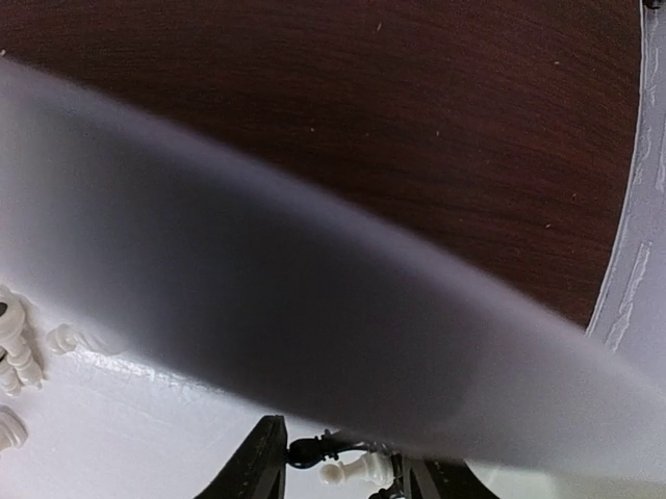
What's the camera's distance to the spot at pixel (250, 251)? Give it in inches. Somewhere near 3.3 in.
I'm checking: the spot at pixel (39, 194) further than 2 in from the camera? Yes.
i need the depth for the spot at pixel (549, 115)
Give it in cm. Roughly 8.9 cm.
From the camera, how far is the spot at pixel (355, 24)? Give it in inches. About 3.1 in from the camera.
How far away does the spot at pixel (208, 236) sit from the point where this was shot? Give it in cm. 8.1 cm.
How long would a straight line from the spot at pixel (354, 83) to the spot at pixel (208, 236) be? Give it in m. Straight line: 0.053 m.
